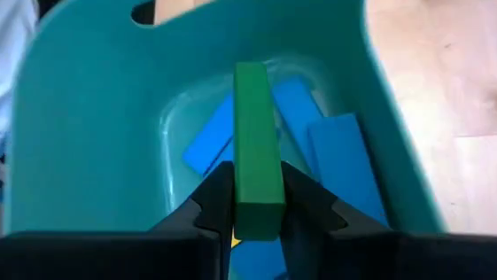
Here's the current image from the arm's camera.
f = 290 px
| the green bar_width | 0.014m |
| the teal bin z-depth | 0.208m |
